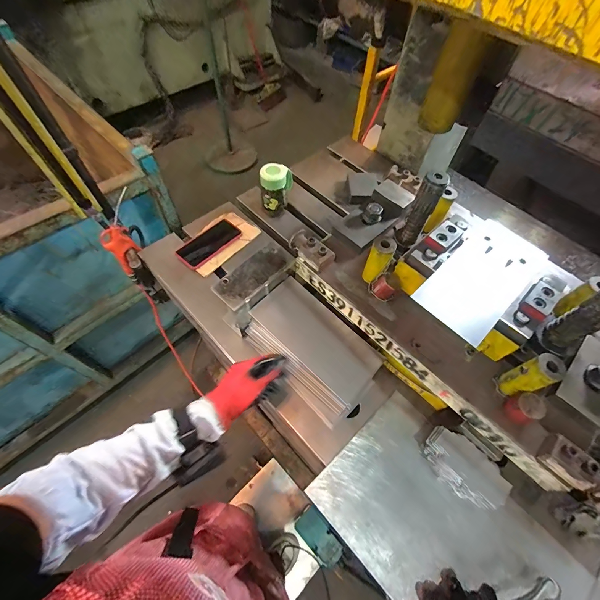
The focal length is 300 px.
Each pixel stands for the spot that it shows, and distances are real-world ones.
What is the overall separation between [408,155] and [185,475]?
0.995 metres

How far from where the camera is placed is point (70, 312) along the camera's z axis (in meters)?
1.088

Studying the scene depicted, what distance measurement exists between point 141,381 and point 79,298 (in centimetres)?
76.6

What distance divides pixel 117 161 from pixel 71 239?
26.43 inches

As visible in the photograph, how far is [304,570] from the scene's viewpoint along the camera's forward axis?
3.492 feet

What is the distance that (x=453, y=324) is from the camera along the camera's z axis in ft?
1.531

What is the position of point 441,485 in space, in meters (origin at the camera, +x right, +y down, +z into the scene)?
(0.254, 0.332, 0.527)

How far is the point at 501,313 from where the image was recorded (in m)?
0.463

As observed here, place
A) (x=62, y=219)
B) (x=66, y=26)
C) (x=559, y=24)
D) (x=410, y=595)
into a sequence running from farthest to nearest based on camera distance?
(x=66, y=26) > (x=62, y=219) > (x=410, y=595) > (x=559, y=24)

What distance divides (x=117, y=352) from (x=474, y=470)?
142.5 cm

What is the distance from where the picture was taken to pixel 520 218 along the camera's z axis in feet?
3.970

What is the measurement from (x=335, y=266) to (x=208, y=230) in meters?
0.388

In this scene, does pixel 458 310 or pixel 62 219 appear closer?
pixel 458 310

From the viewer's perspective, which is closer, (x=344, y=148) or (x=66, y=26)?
(x=344, y=148)

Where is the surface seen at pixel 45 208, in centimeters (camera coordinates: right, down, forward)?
(-65.3, -23.4, 80.5)

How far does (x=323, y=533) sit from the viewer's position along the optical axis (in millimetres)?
1060

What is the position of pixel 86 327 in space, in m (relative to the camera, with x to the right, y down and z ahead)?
(-0.788, 0.103, 1.143)

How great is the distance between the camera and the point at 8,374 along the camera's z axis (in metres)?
1.035

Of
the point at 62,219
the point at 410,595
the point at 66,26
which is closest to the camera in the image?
the point at 410,595

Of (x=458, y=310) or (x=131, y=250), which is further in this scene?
(x=131, y=250)

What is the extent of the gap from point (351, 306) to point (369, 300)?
3.5cm

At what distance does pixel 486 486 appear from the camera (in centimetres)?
48.6

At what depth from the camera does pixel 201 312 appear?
0.770 meters
